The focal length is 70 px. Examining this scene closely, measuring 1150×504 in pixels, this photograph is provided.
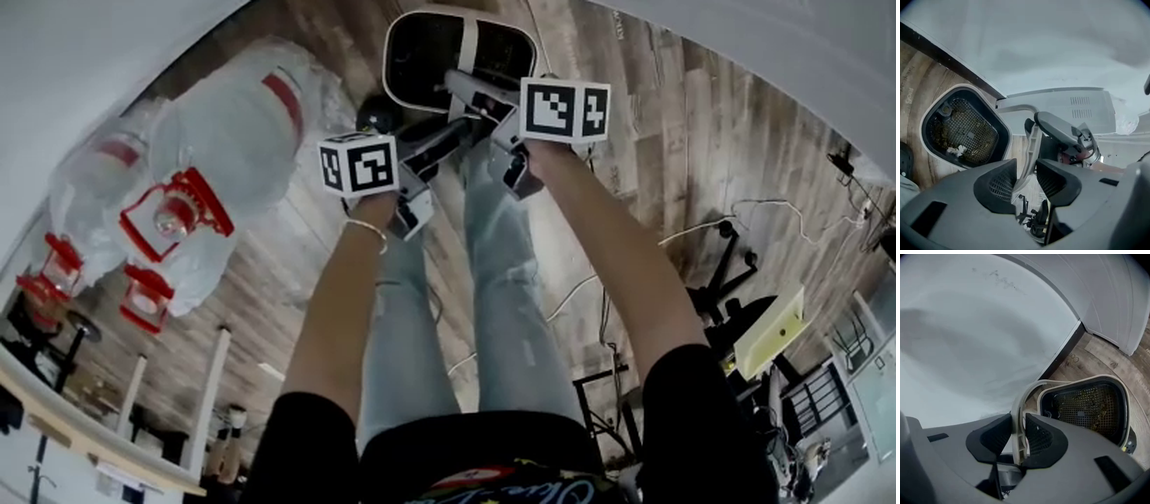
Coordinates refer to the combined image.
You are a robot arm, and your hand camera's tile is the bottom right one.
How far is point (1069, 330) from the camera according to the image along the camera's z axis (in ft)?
1.017

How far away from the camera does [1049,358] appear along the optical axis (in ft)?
1.303

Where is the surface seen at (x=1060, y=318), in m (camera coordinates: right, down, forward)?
(0.162, -0.254, 0.252)

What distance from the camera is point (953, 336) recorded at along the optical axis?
16.3cm

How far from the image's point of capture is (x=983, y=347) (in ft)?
0.787

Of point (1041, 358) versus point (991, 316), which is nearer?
point (991, 316)

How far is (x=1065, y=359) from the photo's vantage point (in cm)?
42.9

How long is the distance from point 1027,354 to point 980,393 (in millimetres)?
361

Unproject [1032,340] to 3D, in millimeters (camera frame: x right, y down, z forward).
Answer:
(33, -162, 290)

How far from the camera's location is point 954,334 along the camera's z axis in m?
0.160

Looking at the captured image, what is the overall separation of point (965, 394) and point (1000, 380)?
25.4 centimetres

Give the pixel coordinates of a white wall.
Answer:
(980,327)

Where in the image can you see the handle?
(1016, 408)

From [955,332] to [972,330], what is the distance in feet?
0.202

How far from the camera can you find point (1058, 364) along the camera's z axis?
0.445 meters

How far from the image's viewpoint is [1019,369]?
0.384m

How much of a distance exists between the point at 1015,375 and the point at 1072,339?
0.368 meters

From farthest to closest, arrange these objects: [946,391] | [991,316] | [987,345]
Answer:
[946,391] > [987,345] > [991,316]
